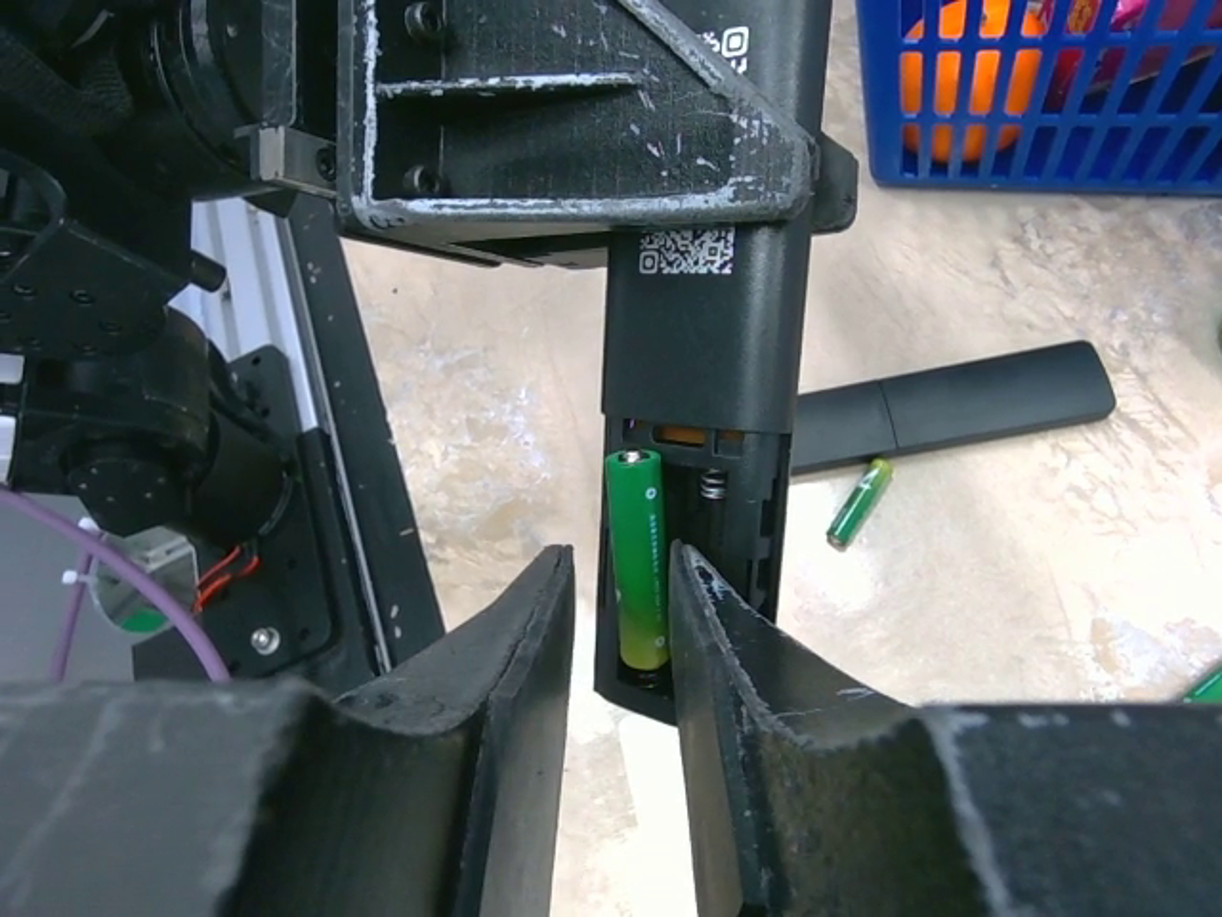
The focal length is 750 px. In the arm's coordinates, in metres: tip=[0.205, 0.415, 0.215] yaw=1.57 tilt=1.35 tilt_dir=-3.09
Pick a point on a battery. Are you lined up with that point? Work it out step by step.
Battery: at (634, 469)
Spot straight below the gripper: (619, 560)
Error right in the picture: about 0.007 m
Error up in the picture: about 0.009 m
Picture right, in the arm's axes = (cos(yaw), sin(yaw)) = (cos(1.57), sin(1.57)) = (0.001, 1.000)
Picture up, in the arm's axes = (-sin(yaw), cos(yaw)) = (-1.000, 0.001)
Move = error right * picture right + error up * picture up = 0.007 * (0.001, 1.000) + 0.009 * (-1.000, 0.001) = (-0.009, 0.007) m
Goal = tip + move = (0.205, 0.415) + (-0.009, 0.007) = (0.196, 0.422) m
Distance to move = sqrt((-0.009)^2 + 0.007^2) = 0.011 m
Lined up (within 0.02 m)? 0.011 < 0.02, so yes
